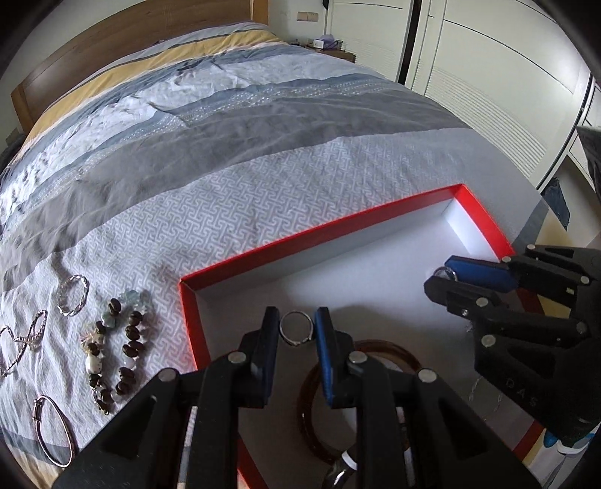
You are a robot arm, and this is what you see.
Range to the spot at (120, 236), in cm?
Around 14.8 centimetres.
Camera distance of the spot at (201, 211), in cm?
About 15.7 centimetres.
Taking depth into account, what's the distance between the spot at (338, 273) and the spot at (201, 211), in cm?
I'd say 10.6 centimetres.
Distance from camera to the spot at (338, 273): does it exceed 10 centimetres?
Yes.
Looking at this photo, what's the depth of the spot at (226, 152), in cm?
Approximately 19.6 centimetres.
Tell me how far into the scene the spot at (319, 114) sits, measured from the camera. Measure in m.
That's 0.245 metres.
